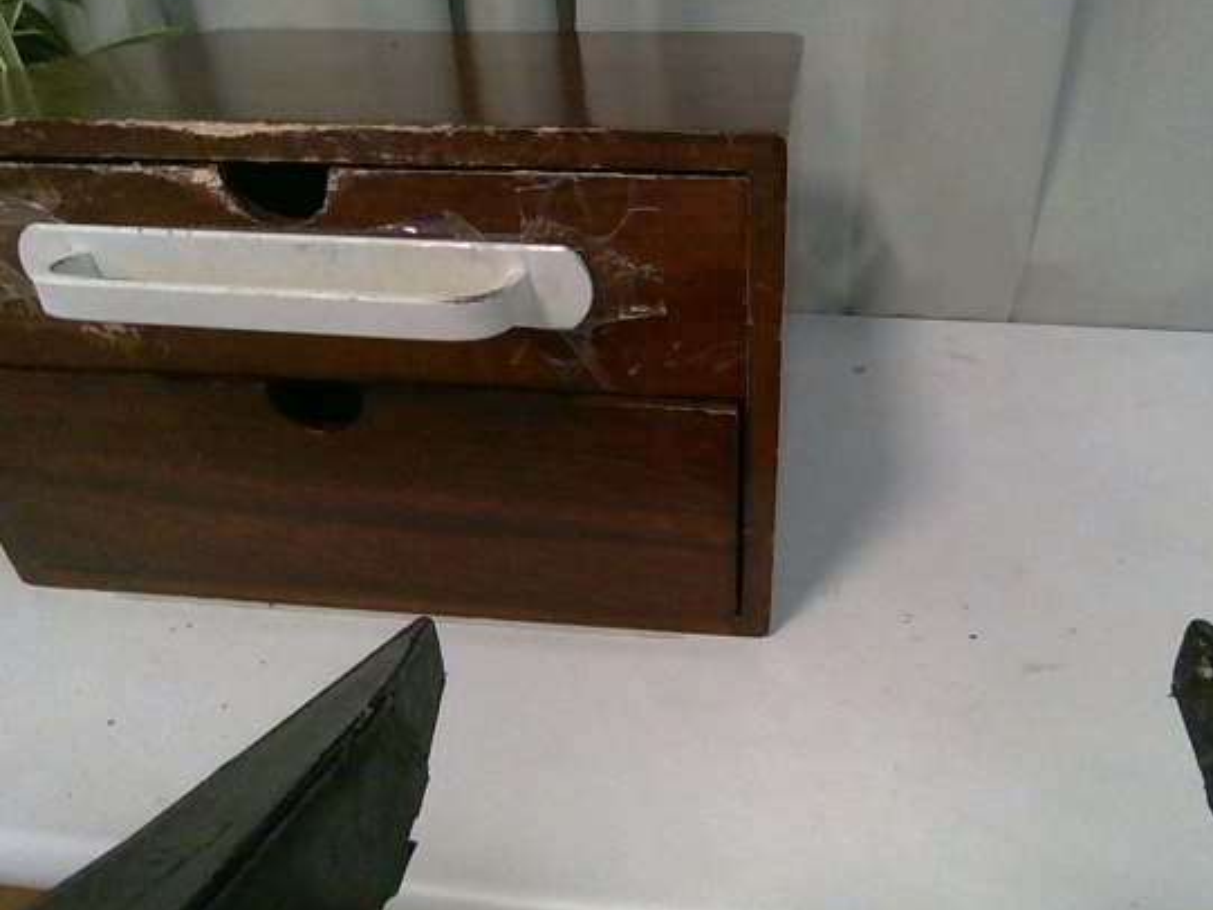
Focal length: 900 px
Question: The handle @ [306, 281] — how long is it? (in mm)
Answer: Somewhere around 193 millimeters.

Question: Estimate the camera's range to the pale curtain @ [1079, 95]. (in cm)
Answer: Looks like 54.6 centimeters.

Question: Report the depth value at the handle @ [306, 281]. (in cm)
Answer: Estimated at 29.9 centimeters.

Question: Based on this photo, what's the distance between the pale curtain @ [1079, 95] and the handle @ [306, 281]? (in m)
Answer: ~0.466 meters

